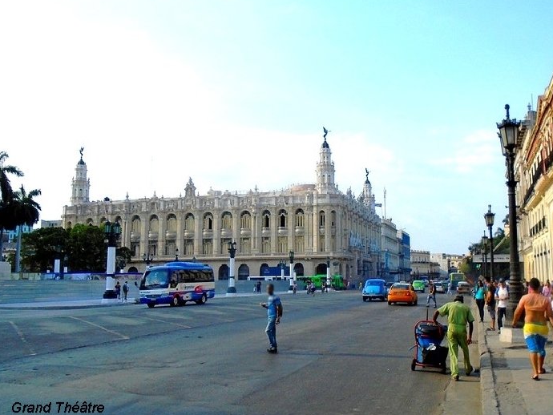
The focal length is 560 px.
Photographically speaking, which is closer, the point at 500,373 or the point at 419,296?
the point at 500,373

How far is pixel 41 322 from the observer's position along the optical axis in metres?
20.9

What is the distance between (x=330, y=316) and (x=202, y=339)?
10.6 m

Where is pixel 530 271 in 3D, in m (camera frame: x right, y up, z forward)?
(17.61, -4.47, 38.84)

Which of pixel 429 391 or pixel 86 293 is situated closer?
pixel 429 391

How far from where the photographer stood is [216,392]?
819 centimetres

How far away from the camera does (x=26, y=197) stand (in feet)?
233

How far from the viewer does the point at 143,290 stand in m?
34.3

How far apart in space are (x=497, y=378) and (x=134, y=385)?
5.70m

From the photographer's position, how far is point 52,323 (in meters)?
20.5

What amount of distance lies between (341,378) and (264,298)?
38235 millimetres

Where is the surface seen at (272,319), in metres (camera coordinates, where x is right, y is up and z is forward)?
(-0.10, -2.47, 12.35)

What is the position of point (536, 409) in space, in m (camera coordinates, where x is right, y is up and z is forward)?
(3.16, -2.46, 6.82)

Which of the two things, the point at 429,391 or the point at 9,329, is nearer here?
the point at 429,391

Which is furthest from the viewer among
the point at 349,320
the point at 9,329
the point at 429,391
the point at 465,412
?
the point at 349,320

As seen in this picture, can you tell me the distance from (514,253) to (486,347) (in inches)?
91.6

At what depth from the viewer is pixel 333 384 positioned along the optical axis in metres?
8.87

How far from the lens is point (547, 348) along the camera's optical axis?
1249cm

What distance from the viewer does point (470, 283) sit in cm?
5856

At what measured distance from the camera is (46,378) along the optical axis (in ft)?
30.2

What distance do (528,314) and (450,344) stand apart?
139 cm

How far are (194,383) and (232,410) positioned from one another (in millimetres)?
1891

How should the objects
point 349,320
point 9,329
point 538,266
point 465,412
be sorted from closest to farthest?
point 465,412 < point 9,329 < point 349,320 < point 538,266
